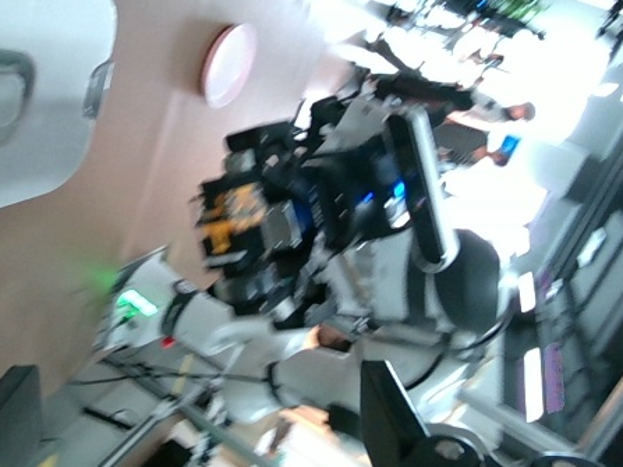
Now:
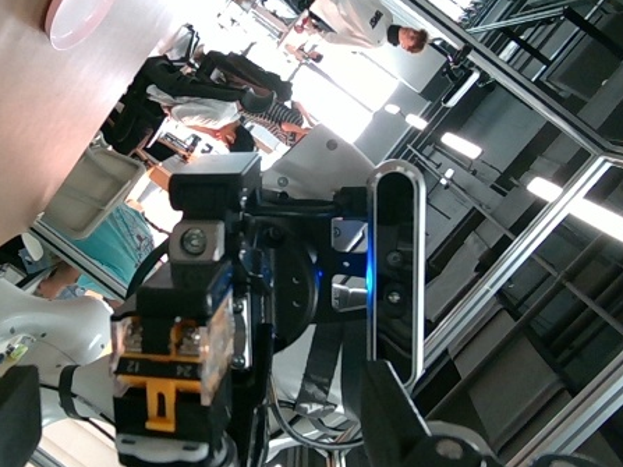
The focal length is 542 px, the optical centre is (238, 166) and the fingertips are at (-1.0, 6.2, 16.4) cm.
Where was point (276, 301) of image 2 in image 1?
[322, 214]
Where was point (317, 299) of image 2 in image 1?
[363, 214]
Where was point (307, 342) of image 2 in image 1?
[399, 270]
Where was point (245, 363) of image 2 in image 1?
[294, 245]
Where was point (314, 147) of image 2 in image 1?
[355, 113]
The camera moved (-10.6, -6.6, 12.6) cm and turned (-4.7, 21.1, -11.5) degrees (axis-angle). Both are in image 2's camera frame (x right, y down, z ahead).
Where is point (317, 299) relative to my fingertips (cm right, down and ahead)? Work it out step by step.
Same point in image 1: (363, 214)
Lens distortion: small
Without the rotation = (363, 214) rotated by (4.7, -21.1, 11.5) degrees = (154, 172)
Parallax in x = 154 − 317 = -163 px
Pixels from centre = 154 − 238 = -84 px
Depth = (focal length × move right − pixels from centre × move ahead) ÷ parallax = (542 × (-10.6) − (-84) × 12.6) ÷ (-163) = (-5745.2 − (-1058.4)) ÷ (-163) = -4686.8 ÷ (-163) = 28.8 cm
Right of the camera = (x − centre x) × depth ÷ focal length = (317 − 238) × 28.8 ÷ 542 = 4.2 cm
Down from the camera = (y − centre y) × depth ÷ focal length = (299 − 166) × 28.8 ÷ 542 = 7.1 cm
Offset = (right, down, depth) − fingertips = (4.2, 7.1, 28.8) − (-1.0, 6.2, 16.4) = (5.2, 0.9, 12.4) cm
Between the fingers? no
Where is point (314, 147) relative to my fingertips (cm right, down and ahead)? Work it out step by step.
Same point in image 1: (355, 113)
Lens distortion: small
Without the rotation = (355, 113) rotated by (4.7, -21.1, 11.5) degrees = (167, 73)
Parallax in x = 167 − 314 = -147 px
Pixels from centre = 167 − 238 = -71 px
Depth = (focal length × move right − pixels from centre × move ahead) ÷ parallax = (542 × (-10.6) − (-71) × 12.6) ÷ (-147) = (-5745.2 − (-894.6)) ÷ (-147) = -4850.6 ÷ (-147) = 33.0 cm
Right of the camera = (x − centre x) × depth ÷ focal length = (314 − 238) × 33.0 ÷ 542 = 4.6 cm
Down from the camera = (y − centre y) × depth ÷ focal length = (147 − 166) × 33.0 ÷ 542 = -1.2 cm
Offset = (right, down, depth) − fingertips = (4.6, -1.2, 33.0) − (-1.0, 6.2, 16.4) = (5.6, -7.4, 16.6) cm
Between the fingers? no
